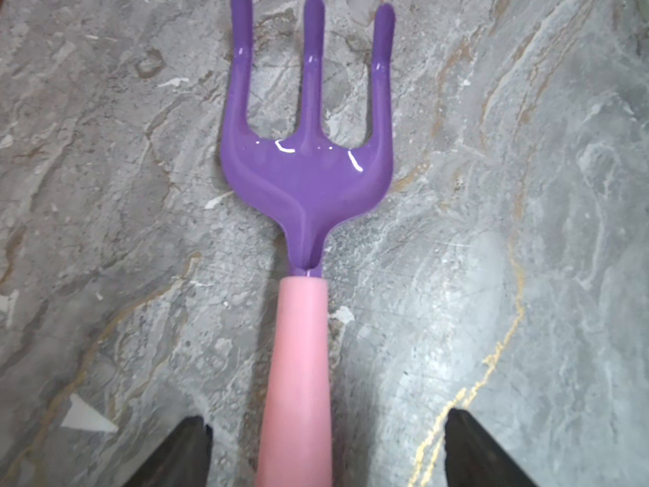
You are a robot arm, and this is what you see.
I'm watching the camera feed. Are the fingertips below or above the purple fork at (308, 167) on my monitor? below
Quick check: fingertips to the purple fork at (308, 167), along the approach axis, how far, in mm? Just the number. 70
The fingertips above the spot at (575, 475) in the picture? yes
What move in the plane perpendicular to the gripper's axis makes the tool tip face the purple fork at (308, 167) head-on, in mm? left by 7, up by 46
